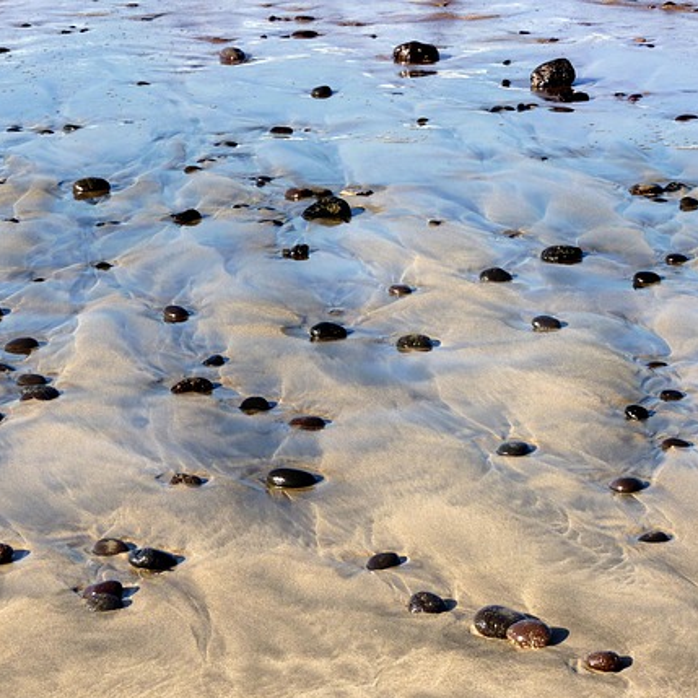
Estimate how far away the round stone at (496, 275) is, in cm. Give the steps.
Opposite edges: (479, 276), (512, 276)
Real size ≈ 18.4 cm
Apparent size = 512 - 479 = 33 px
Focal length ≈ 1170 px
Distance from the camera = focal length × real size / apparent size = 1170 × 18.4 / 33 = 652.4 cm
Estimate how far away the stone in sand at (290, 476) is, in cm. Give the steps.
Opposite edges: (267, 475), (319, 481)
Real size ≈ 20.1 cm
Apparent size = √((319 - 267)² + (481 - 475)²) = 52 px
Distance from the camera = focal length × real size / apparent size = 1170 × 20.1 / 52 = 452.2 cm
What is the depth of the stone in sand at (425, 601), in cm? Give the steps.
Opposite edges: (407, 604), (448, 606)
Real size ≈ 13.1 cm
Apparent size = √((448 - 407)² + (606 - 604)²) = 41 px
Distance from the camera = focal length × real size / apparent size = 1170 × 13.1 / 41 = 373.8 cm
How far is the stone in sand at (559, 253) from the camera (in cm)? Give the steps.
Opposite edges: (540, 254), (584, 254)
Real size ≈ 25.1 cm
Apparent size = 584 - 540 = 44 px
Distance from the camera = focal length × real size / apparent size = 1170 × 25.1 / 44 = 667.4 cm
